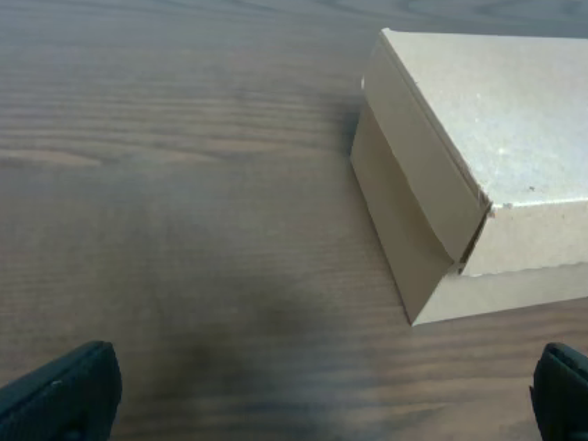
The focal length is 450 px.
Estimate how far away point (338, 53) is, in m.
0.430
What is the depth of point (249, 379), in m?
0.217
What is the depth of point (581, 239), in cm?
19.6
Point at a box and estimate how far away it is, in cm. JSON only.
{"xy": [559, 164], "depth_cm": 19.2}
